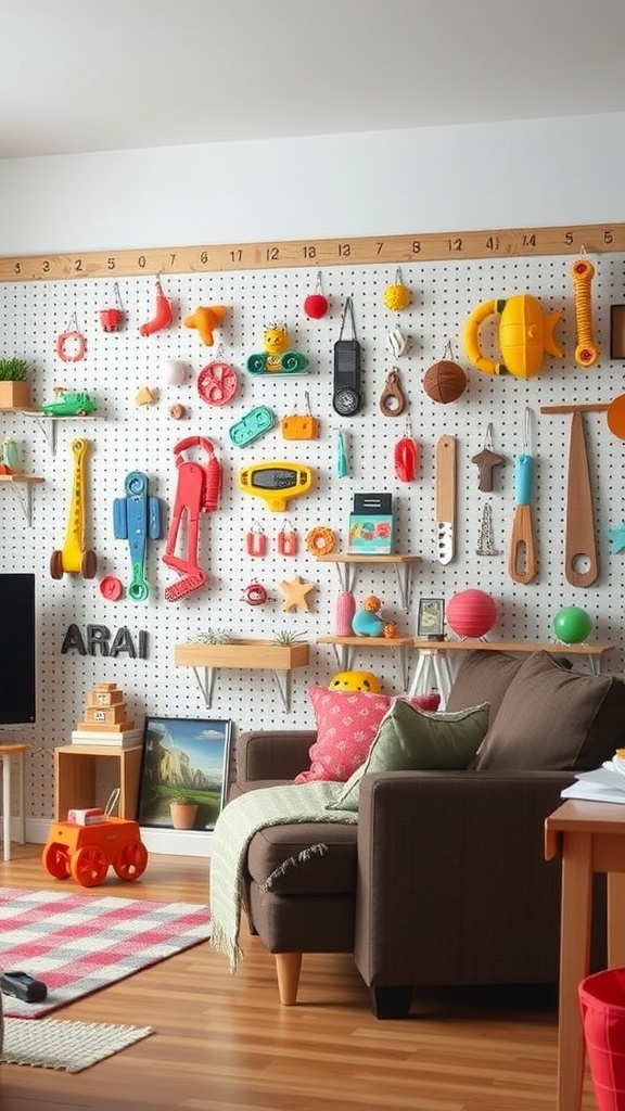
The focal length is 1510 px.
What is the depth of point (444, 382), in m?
5.742
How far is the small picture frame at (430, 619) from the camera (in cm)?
584.4
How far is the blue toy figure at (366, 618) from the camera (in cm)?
582.8
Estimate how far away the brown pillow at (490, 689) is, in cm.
494.1
